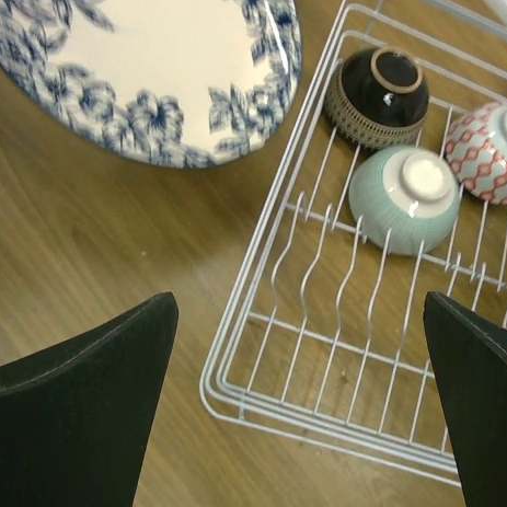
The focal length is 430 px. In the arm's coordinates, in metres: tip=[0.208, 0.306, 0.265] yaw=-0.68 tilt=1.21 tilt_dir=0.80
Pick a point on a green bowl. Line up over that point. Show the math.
Green bowl: pixel (404, 189)
Going straight down, the gripper lands at: (244, 359)
Gap right in the image ~ 0.128 m
Gap up in the image ~ 0.139 m
Image right, in the arm's axes = (cos(yaw), sin(yaw)) = (cos(-0.68), sin(-0.68)) = (0.778, -0.629)
Image up, in the arm's axes = (-sin(yaw), cos(yaw)) = (0.629, 0.778)
Move = gap right * image right + gap up * image up = 0.128 * (0.778, -0.629) + 0.139 * (0.629, 0.778) = (0.187, 0.028) m
Target = tip + move = (0.208, 0.306) + (0.187, 0.028) = (0.395, 0.334) m
Distance to move = sqrt(0.187**2 + 0.028**2) = 0.189 m
Lined up already (within 0.02 m)? 0.189 >= 0.02, so no
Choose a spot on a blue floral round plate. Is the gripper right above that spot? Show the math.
Blue floral round plate: pixel (173, 73)
Going straight down, the gripper lands at: (244, 359)
Gap right in the image ~ -0.066 m
Gap up in the image ~ 0.177 m
Image right, in the arm's axes = (cos(yaw), sin(yaw)) = (cos(-0.68), sin(-0.68)) = (0.778, -0.629)
Image up, in the arm's axes = (-sin(yaw), cos(yaw)) = (0.629, 0.778)
Move = gap right * image right + gap up * image up = -0.066 * (0.778, -0.629) + 0.177 * (0.629, 0.778) = (0.060, 0.179) m
Target = tip + move = (0.208, 0.306) + (0.060, 0.179) = (0.268, 0.485) m
Distance to move = sqrt(0.060**2 + 0.179**2) = 0.189 m
Lined up (within 0.02 m)? 0.189 >= 0.02, so no
